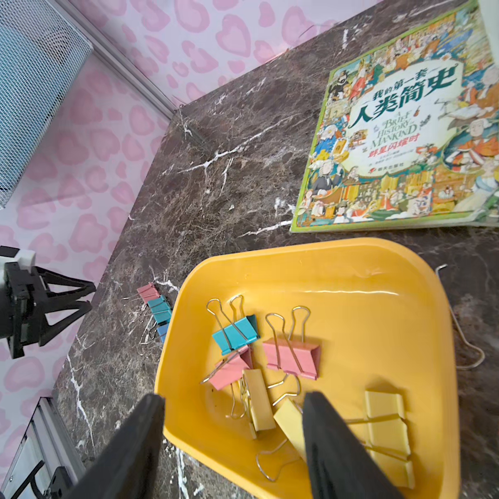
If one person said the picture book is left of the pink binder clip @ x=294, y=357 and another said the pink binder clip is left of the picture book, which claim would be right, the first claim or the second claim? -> the second claim
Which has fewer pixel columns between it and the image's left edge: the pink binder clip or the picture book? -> the pink binder clip
